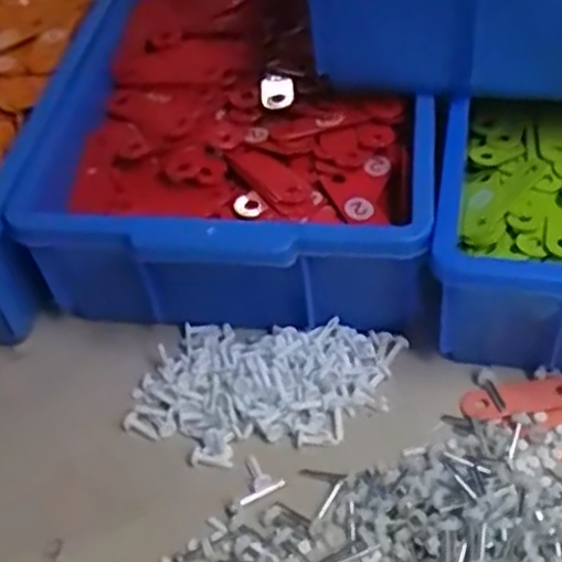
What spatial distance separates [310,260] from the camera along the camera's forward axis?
0.447m

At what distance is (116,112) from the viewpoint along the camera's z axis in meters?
0.558

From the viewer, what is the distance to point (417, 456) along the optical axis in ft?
1.415

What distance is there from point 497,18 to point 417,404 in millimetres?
233

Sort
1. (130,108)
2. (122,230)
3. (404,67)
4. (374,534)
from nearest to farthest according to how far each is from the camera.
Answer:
(374,534)
(122,230)
(404,67)
(130,108)

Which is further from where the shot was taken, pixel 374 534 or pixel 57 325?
pixel 57 325

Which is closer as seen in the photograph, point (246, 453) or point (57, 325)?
point (246, 453)

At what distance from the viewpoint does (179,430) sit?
465 mm

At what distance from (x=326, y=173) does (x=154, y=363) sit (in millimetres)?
163

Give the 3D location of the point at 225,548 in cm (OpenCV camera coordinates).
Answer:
(-2.9, 14.2, 40.9)

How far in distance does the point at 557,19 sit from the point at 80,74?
0.316 metres

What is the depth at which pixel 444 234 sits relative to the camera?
0.422 metres

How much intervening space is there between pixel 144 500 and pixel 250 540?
0.068m

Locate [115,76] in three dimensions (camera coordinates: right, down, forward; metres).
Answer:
(-0.112, -0.140, 0.574)

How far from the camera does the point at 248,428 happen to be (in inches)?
18.17

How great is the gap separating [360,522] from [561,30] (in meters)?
0.310

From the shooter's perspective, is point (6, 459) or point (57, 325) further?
point (57, 325)

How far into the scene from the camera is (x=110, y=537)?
42.4 cm

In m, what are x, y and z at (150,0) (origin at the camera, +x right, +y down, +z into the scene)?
(-0.093, -0.206, 0.614)

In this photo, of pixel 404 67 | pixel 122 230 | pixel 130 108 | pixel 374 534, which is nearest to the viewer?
pixel 374 534

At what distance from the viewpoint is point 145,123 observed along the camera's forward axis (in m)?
0.544

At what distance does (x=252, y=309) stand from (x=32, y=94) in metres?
0.214

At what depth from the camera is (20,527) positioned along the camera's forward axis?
1.410 ft
